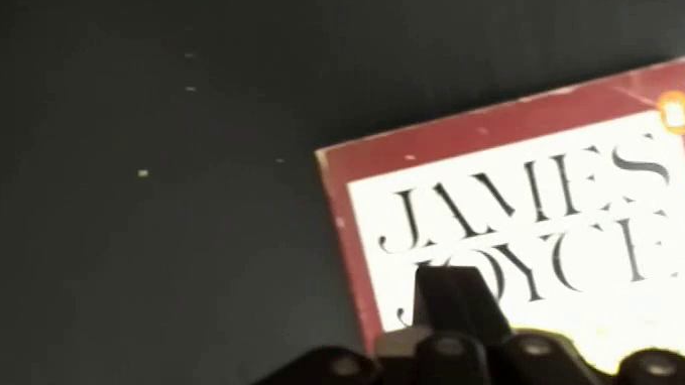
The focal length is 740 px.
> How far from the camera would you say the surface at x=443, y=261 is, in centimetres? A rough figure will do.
23 cm.
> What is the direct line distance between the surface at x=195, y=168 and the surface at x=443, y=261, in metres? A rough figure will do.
0.08 m.
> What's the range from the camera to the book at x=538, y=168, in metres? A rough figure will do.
0.22 m.
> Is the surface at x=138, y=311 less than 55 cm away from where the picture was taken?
Yep.
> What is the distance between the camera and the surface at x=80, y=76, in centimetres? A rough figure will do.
24 cm.
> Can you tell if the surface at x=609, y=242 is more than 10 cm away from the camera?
Yep.
